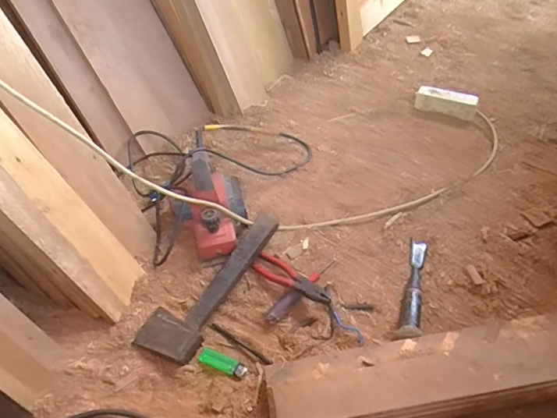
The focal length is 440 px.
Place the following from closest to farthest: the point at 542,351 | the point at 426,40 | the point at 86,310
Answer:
the point at 542,351 < the point at 86,310 < the point at 426,40

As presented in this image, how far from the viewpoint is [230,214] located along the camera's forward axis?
2.917 ft

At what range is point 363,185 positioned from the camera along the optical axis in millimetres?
1020

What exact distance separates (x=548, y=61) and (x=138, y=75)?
129.5 cm

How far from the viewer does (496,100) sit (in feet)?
4.182

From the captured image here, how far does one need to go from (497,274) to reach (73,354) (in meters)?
0.778

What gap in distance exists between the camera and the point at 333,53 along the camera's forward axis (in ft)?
4.839

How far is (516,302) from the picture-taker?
782 mm

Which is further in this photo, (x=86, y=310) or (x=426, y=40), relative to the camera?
(x=426, y=40)

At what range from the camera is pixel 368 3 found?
1.514 m

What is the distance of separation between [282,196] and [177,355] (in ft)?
1.433

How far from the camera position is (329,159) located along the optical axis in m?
1.091

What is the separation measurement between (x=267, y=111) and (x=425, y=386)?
0.837 metres

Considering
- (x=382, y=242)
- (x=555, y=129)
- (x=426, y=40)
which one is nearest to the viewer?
(x=382, y=242)

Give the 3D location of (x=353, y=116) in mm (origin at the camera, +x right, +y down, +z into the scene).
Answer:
(211, -259, 1223)

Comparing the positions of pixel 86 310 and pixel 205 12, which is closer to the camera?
pixel 86 310

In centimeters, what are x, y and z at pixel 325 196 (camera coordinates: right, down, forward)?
(10.9, -2.8, 100.5)

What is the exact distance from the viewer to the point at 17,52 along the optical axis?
69.4 cm

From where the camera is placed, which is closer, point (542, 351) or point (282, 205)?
point (542, 351)

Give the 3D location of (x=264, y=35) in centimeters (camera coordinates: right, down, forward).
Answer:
(-4.8, -58.3, 146.6)

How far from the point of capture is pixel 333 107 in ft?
4.125

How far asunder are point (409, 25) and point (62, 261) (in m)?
1.478

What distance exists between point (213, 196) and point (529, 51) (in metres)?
1.223
